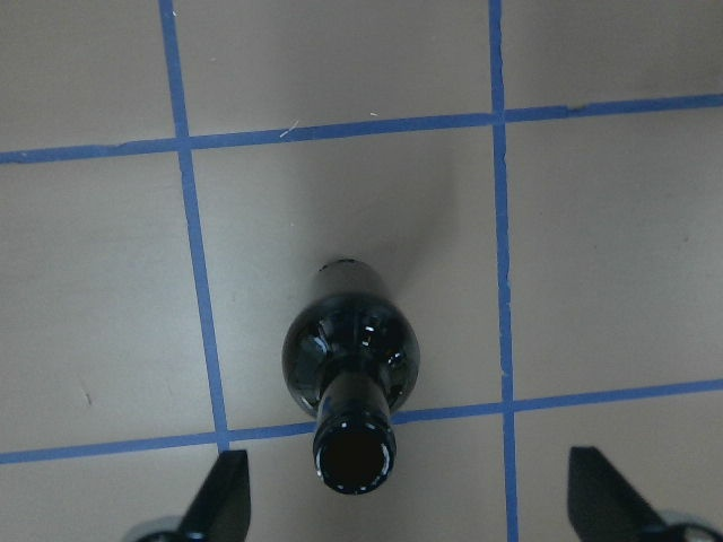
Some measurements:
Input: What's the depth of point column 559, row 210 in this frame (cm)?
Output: roughly 41.6 cm
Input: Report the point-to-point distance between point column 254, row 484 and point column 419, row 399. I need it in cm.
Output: roughly 15.8 cm
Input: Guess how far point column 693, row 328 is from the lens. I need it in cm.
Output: roughly 43.8 cm
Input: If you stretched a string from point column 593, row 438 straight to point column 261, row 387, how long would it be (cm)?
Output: roughly 28.7 cm
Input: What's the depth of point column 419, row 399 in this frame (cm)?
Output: roughly 43.7 cm
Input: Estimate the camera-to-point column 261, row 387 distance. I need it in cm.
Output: roughly 42.8 cm
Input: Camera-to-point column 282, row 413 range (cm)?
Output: roughly 43.3 cm
